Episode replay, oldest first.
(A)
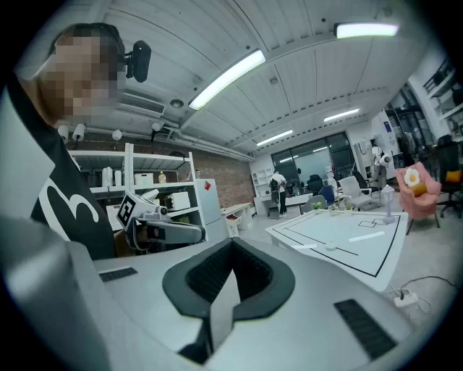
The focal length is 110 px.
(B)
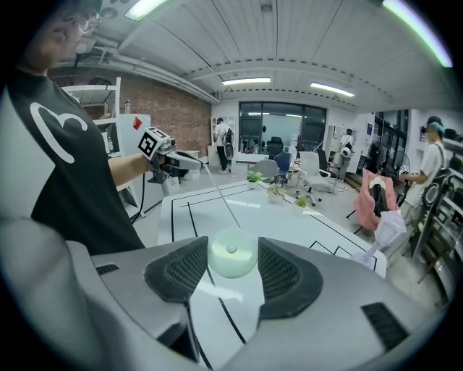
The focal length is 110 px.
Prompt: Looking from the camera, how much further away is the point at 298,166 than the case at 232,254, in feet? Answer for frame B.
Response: 6.9

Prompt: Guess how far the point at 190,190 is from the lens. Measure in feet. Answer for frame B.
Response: 7.7

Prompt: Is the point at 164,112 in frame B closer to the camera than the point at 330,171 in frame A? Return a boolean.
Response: True

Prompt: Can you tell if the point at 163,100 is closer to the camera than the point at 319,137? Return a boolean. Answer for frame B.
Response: True

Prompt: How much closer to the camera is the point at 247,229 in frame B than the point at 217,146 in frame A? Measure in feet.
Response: 8.9

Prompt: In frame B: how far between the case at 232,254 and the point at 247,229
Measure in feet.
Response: 0.9

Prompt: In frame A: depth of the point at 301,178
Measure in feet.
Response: 14.5

